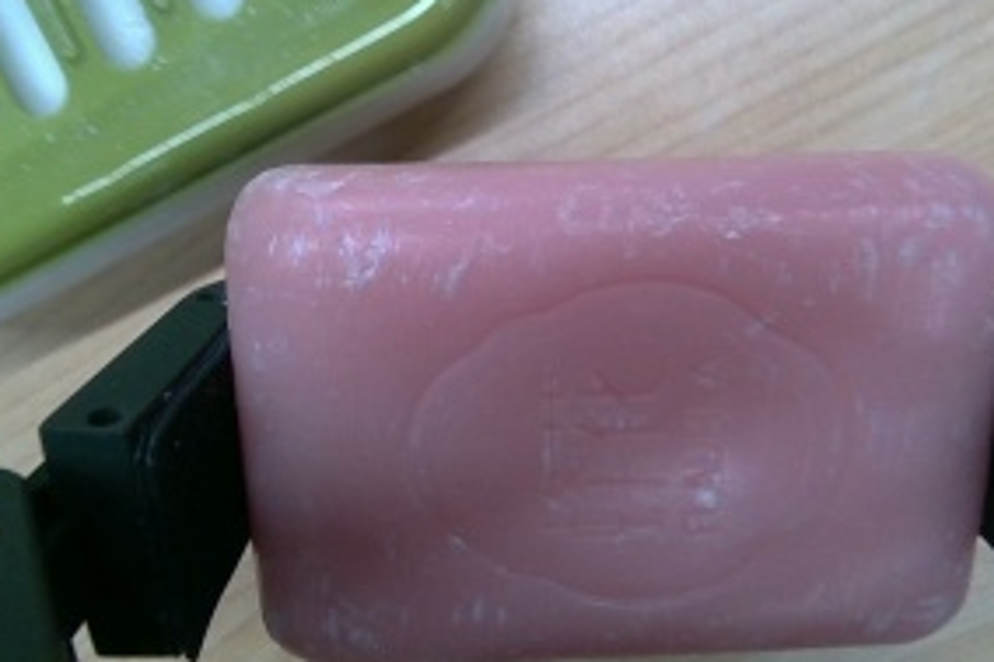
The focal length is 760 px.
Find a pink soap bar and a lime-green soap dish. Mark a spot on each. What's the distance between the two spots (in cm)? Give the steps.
Pink soap bar: pixel (617, 380), depth ≈ 6.6 cm
Lime-green soap dish: pixel (75, 47), depth ≈ 12.8 cm
Gap in the image plane ≈ 9.8 cm
Depth gap = 12.8 − 6.6 = 6.2 cm
Straight-line distance = √(gap in the image plane² + depth gap²) = √(9.8² + 6.2²) = 11.6 cm
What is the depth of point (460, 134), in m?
0.135
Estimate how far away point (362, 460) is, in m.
0.068
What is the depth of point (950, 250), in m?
0.063
